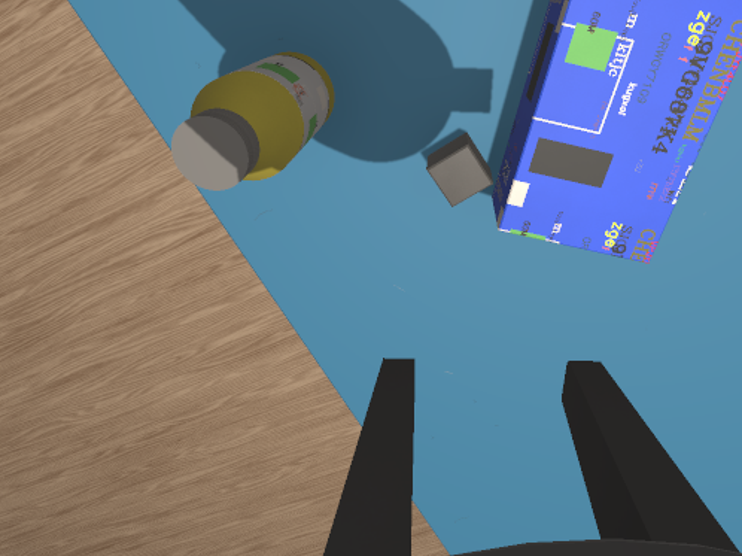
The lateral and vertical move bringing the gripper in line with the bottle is 8.5cm left and 2.9cm up.
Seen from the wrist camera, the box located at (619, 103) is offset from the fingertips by 8.0cm right.
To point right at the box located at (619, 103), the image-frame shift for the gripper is up.
